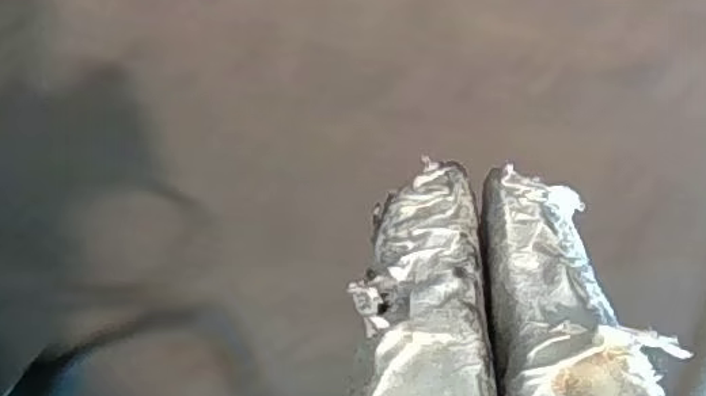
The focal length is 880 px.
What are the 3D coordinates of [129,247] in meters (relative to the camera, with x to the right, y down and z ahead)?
(-0.157, 0.036, 0.629)

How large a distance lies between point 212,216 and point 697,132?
1.259 ft

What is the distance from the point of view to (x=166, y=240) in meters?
0.632

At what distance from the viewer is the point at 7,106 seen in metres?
0.572

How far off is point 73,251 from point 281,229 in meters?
0.146

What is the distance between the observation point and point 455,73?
623 millimetres

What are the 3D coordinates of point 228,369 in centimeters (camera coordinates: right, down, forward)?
(-9.7, 13.6, 69.0)

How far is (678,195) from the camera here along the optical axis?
0.710 metres

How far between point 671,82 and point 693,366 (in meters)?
0.286

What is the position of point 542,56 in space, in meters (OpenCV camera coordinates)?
(0.137, -0.102, 0.630)

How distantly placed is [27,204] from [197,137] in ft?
0.399

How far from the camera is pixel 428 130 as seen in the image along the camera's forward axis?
0.638 meters

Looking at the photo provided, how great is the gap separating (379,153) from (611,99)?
0.183m

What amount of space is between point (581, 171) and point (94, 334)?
0.388m

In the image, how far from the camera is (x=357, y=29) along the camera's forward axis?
59.6cm

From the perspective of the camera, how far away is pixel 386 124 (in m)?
0.629

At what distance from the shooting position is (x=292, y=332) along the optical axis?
27.09 inches

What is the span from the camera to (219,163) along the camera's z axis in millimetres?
616
